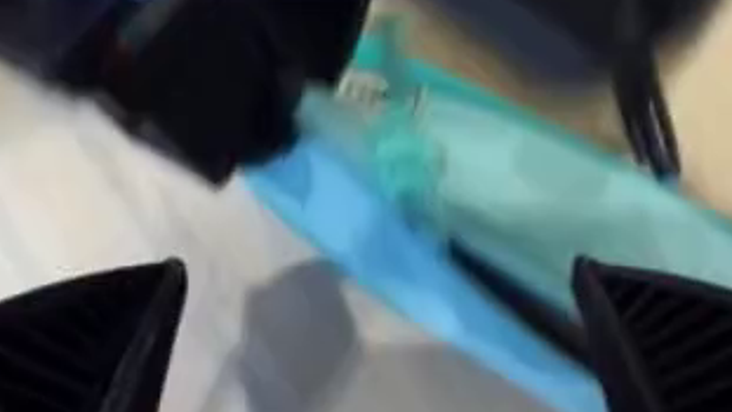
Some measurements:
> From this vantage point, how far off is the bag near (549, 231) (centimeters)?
That's 27.0 cm.
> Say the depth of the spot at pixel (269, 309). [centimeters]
Somewhere near 35.2 cm.
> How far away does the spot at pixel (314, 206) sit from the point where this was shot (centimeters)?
Somewhere near 28.5 cm.
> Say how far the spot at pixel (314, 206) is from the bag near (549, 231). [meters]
They're about 0.077 m apart.
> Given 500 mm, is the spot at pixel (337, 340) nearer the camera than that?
yes
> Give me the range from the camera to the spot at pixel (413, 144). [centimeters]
Close to 25.3 cm.
